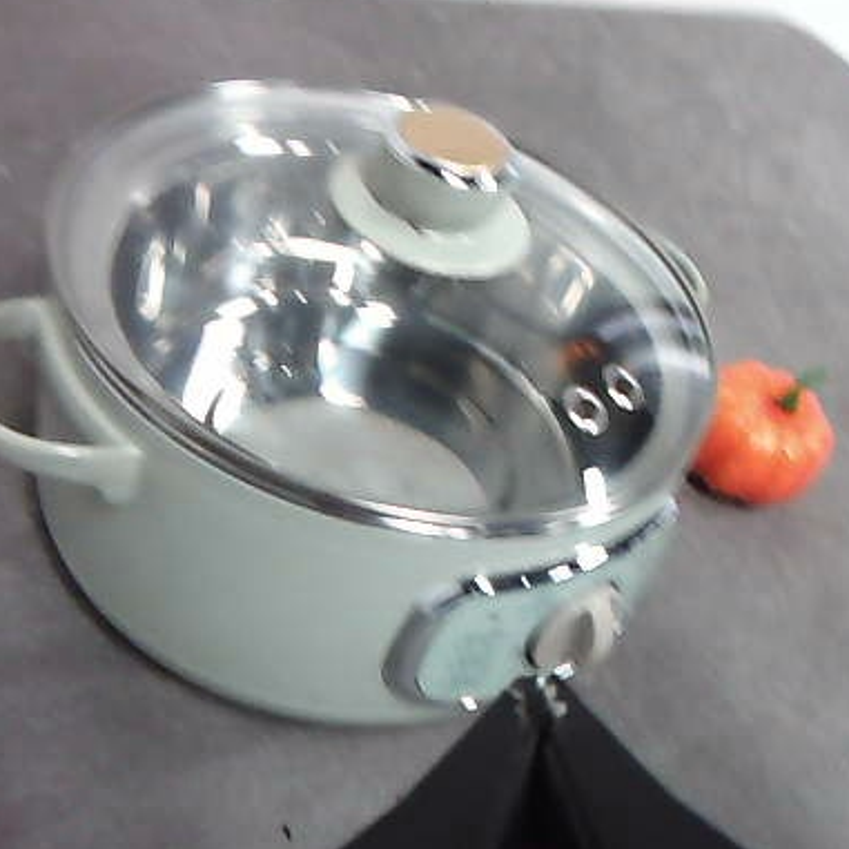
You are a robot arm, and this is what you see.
Which edge of the orange pumpkin, left or right as the camera sees it, should a person grab to hold it at the end farthest from the gripper?
right
Which half of the photo could you skip when looking for the orange pumpkin, left or right?
left
